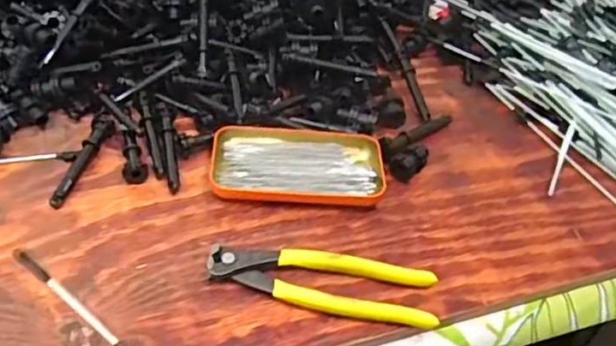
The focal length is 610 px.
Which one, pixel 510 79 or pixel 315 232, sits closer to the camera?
pixel 315 232

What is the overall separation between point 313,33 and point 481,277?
0.955ft

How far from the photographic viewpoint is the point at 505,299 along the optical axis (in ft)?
1.535

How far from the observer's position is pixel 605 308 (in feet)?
1.657

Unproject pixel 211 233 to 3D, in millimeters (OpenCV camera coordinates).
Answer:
(-76, 47, 478)

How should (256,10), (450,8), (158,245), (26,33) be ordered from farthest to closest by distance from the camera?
(450,8) > (256,10) > (26,33) > (158,245)

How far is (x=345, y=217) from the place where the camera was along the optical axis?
1.669 ft

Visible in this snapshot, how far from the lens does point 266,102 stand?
55.4cm

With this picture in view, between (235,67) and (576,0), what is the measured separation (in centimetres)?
37.2

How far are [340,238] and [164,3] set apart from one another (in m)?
0.296

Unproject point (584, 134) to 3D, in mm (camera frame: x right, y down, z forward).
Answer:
(262, -36, 585)

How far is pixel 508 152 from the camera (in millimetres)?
584

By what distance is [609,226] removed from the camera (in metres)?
0.531

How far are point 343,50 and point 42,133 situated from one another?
29.6 centimetres

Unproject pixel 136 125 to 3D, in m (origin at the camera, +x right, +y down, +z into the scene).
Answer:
(-0.152, -0.042, 0.541)

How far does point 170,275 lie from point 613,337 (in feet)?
2.732

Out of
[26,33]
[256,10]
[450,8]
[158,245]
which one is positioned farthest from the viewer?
[450,8]

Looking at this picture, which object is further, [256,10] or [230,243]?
[256,10]

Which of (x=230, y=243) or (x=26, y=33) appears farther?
(x=26, y=33)

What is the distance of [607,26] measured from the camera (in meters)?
0.634

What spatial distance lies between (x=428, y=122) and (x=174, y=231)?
0.876 ft

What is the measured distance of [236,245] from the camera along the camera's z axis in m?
0.472

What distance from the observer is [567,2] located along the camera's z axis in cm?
66.3
